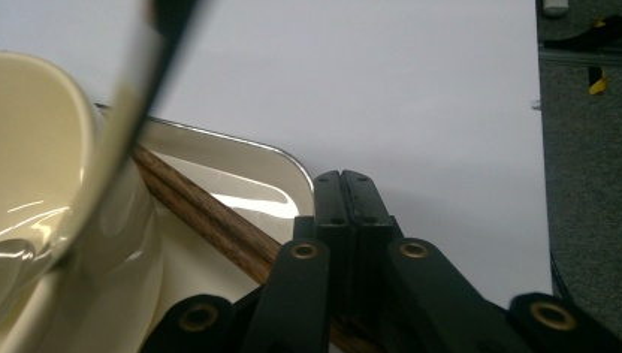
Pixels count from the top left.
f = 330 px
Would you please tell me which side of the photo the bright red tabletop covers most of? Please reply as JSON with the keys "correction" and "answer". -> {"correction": "The tabletop is white, not bright red.", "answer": "It fills most of the upper part of the photo."}
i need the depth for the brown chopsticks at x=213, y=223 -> 10.1 cm
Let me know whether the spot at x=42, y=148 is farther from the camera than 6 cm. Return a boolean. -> True
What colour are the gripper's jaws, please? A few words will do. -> Black or dark grey
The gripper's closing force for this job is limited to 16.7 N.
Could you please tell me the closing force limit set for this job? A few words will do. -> 16.7 N
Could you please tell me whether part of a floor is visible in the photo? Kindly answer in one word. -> Yes
